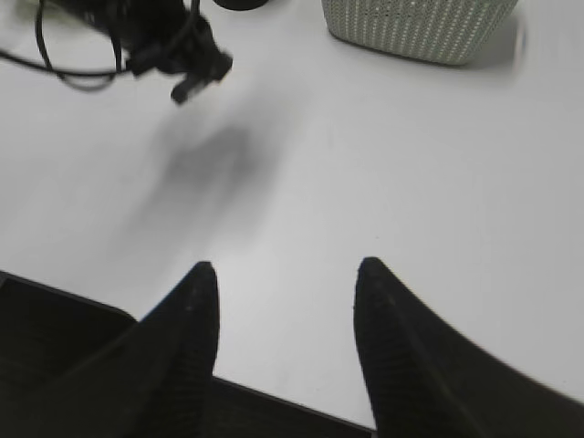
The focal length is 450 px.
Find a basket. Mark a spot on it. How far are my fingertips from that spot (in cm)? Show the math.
Where the fingertips would meet: at (289, 296), depth: about 12.1 cm
Basket: at (434, 31), depth: about 42.7 cm
Forward = object depth - fingertip depth = 42.7 - 12.1 = 30.6 cm
Right of the fingertips: about 13.5 cm
Down from the fingertips: about -18.8 cm
Distance = sqrt(forward^2 + right^2 + down^2) = sqrt(30.6^2 + 13.5^2 + (-18.8)^2) = 38.4 cm
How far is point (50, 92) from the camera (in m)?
0.442
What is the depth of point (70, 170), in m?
0.391
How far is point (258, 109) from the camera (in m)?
0.431
